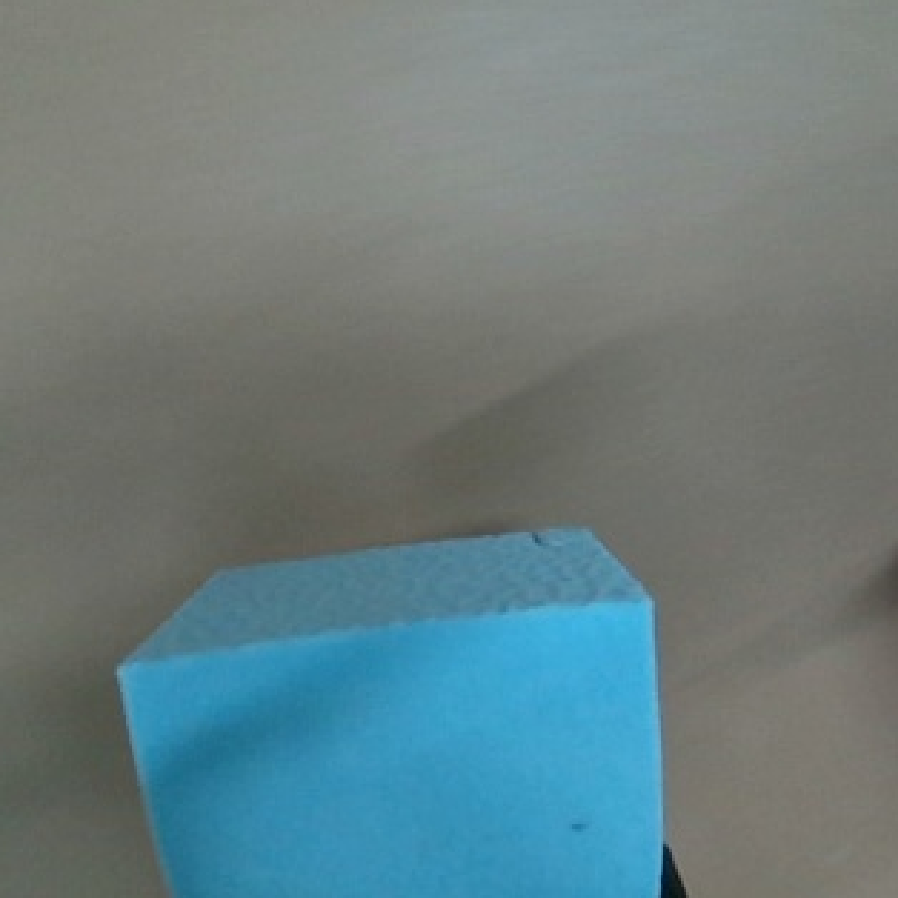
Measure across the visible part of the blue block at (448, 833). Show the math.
Real span ≈ 5.5 cm
Endpoints: (169, 878), (658, 800)
Span in the image = sqrt((658 - 169)^2 + (878 - 800)^2) = 495 px
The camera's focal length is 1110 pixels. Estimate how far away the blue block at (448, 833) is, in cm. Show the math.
Depth = focal length * real span / span in the image = 1110 * 5.5 / 495 = 12.3 cm
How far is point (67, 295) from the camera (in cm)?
20.6
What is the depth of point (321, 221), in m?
0.21
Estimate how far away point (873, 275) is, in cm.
21.6
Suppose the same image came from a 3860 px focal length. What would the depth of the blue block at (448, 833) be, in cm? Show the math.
Depth = focal length * real span / span in the image = 3860 * 5.5 / 495 = 42.9 cm
